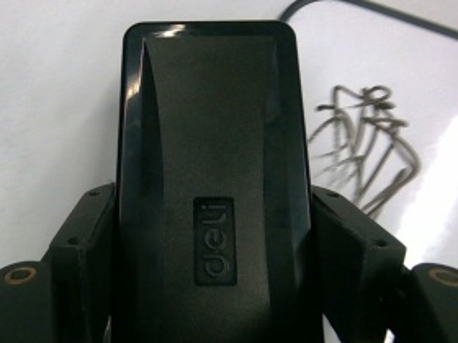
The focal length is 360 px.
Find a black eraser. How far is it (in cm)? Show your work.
Pixel: (211, 195)
Edge pixels: (115, 202), (309, 202)
Span in pixels = 309 − 115 = 194 px
Physical span ≈ 4.3 cm
Distance from the camera = focal length × physical span / span in pixels = 360 × 4.3 / 194 = 8.0 cm
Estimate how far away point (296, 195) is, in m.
0.079
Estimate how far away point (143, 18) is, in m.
0.146
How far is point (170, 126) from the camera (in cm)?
8.3
